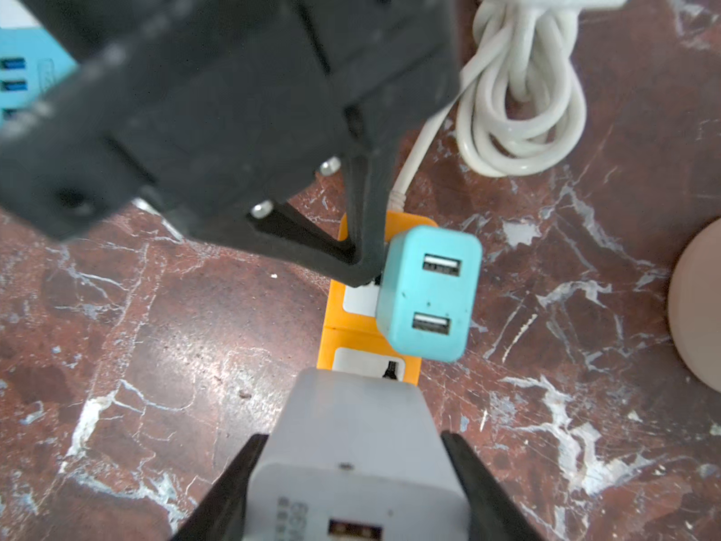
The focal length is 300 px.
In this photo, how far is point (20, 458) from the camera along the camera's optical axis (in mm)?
171

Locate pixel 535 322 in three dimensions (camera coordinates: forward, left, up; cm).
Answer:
(17.7, -10.0, -2.8)

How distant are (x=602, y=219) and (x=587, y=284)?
0.036 m

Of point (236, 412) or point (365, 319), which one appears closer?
point (365, 319)

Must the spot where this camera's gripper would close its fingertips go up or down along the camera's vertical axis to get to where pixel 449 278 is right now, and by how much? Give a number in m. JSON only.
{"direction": "up", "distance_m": 0.049}

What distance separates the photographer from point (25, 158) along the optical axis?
0.035m

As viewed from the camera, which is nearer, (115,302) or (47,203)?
(47,203)

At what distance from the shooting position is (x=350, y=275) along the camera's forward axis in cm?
12.5

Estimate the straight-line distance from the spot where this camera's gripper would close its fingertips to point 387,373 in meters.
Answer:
0.052

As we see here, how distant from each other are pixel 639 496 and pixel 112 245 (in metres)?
0.333

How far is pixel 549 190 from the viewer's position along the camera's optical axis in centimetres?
17.7

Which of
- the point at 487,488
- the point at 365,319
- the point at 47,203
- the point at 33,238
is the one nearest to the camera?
the point at 47,203

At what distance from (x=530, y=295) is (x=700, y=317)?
0.079 m

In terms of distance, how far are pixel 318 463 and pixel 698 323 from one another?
20.7cm

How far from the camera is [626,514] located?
0.179 metres

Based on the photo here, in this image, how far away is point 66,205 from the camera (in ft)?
0.129

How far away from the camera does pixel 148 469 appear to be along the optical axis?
17.3 cm

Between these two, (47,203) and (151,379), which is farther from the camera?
(151,379)

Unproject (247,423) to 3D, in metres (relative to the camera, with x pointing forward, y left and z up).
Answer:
(0.174, 0.066, -0.082)

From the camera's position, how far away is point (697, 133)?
0.584 ft

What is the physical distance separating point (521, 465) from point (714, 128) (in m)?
0.210

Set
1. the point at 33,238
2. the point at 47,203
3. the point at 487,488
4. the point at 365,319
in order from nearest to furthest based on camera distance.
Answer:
the point at 47,203
the point at 487,488
the point at 365,319
the point at 33,238

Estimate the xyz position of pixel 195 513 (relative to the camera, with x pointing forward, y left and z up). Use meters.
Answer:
(0.064, 0.035, -0.049)

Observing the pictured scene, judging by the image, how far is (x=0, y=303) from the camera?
0.170 metres

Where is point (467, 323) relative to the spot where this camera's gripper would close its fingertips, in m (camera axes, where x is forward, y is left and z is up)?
(0.004, -0.036, 0.035)

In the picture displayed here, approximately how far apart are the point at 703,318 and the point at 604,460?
0.088 metres

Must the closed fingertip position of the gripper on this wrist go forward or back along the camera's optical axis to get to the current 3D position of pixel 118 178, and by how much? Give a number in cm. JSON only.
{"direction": "back", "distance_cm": 5.5}
